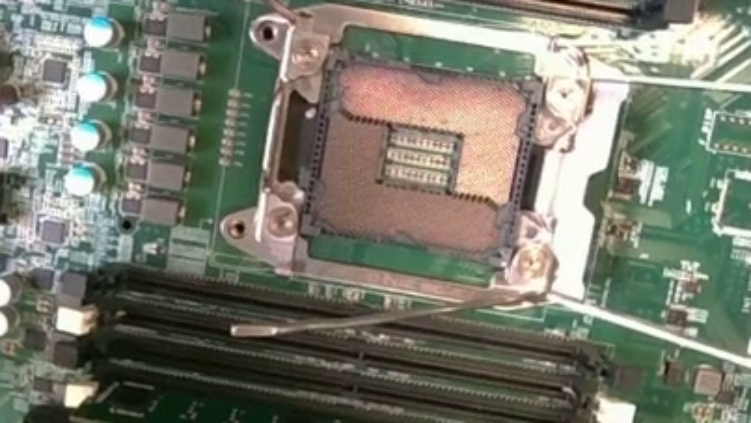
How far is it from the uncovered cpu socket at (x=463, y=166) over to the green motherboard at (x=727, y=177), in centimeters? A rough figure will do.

around 7 centimeters

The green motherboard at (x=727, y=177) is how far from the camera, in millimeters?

around 202 millimeters

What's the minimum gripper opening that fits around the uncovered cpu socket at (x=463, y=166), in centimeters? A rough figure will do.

around 9 centimeters

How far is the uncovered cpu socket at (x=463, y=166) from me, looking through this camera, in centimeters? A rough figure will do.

around 20 centimeters

